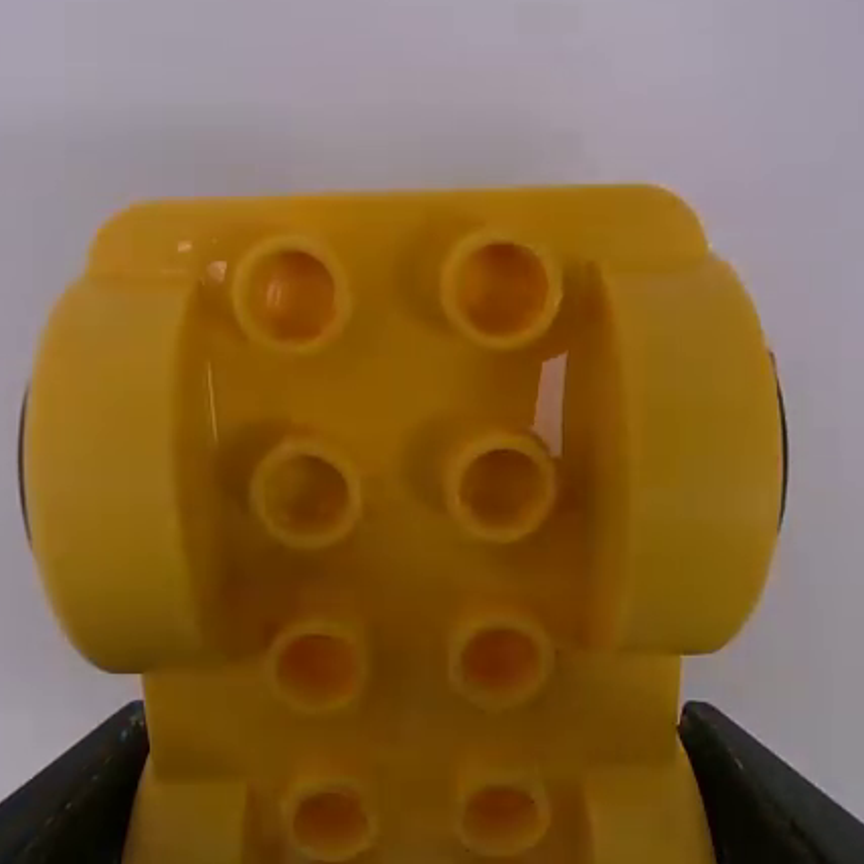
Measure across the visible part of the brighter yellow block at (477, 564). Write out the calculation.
Actual size ≈ 5.8 cm
Edge pixels: (40, 571), (767, 561)
Apparent size = √((767 − 40)² + (571 − 561)²) = 727 px
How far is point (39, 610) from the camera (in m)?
0.139
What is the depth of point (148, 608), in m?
0.063
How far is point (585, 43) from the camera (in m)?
0.106
